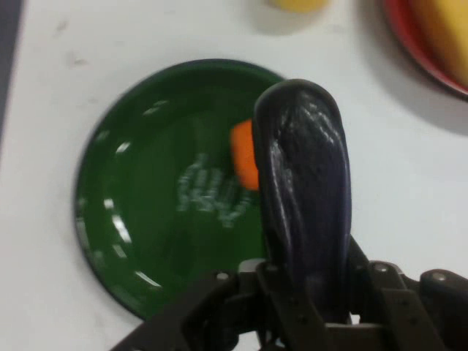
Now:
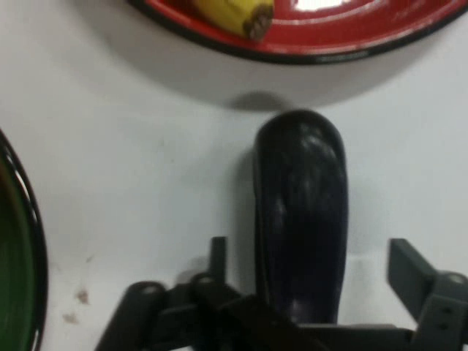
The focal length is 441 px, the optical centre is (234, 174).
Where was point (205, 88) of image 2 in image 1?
[439, 110]
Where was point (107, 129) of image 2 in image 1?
[376, 126]
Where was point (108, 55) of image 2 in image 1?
[382, 83]
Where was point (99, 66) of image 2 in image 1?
[376, 89]
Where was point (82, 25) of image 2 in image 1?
[369, 64]
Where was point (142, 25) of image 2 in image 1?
[405, 68]
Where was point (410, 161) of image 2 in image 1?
out of view
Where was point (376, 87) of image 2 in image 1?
out of view
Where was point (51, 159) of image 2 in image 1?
hidden
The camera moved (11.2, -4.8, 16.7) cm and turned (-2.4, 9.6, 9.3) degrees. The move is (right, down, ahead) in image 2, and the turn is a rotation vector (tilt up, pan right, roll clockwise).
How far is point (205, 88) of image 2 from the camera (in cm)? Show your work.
In image 1: (439, 110)
Lens distortion: small
Without the rotation = (439, 110) rotated by (2.4, -9.6, -9.3) degrees = (343, 70)
Shift in x = 343 - 205 = 138 px
Pixels from centre = 343 - 234 = 109 px
Depth = (focal length × move right - pixels from centre × move ahead) / shift = (441 × 11.2 - 109 × 16.7) / 138 = (4939.2 - 1820.3) / 138 = 3118.9 / 138 = 22.6 cm
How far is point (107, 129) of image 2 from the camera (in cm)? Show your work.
In image 1: (376, 126)
Lens distortion: small
Without the rotation = (376, 126) rotated by (2.4, -9.6, -9.3) degrees = (288, 94)
Shift in x = 288 - 107 = 181 px
Pixels from centre = 288 - 234 = 54 px
Depth = (focal length × move right - pixels from centre × move ahead) / shift = (441 × 11.2 - 54 × 16.7) / 181 = (4939.2 - 901.8) / 181 = 4037.4 / 181 = 22.3 cm
